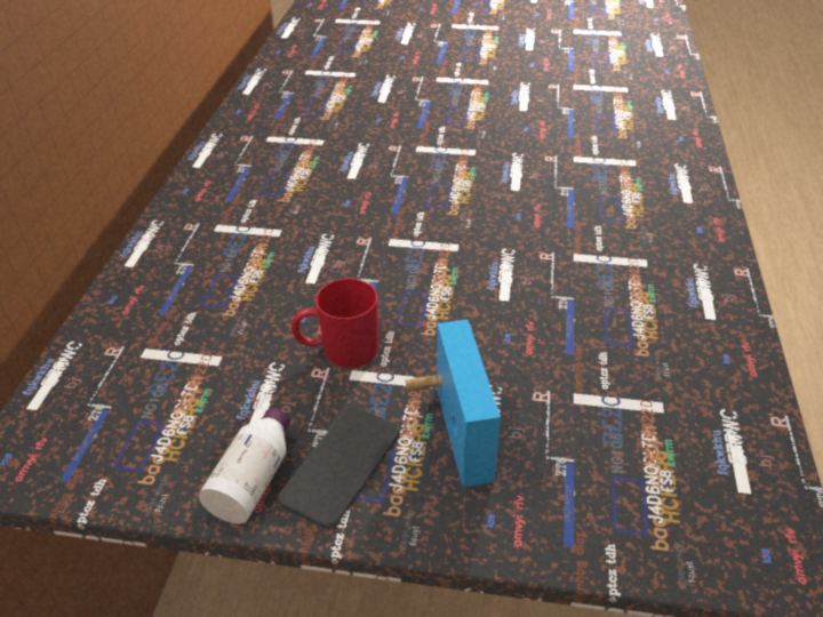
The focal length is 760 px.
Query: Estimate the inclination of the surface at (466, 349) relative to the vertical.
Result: Around 90 deg.
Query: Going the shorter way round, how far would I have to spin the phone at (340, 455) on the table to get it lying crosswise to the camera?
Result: Around 61 deg.
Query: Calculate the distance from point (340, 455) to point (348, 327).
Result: Around 15.1cm.
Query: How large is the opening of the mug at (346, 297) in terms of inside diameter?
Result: Around 7.1cm.
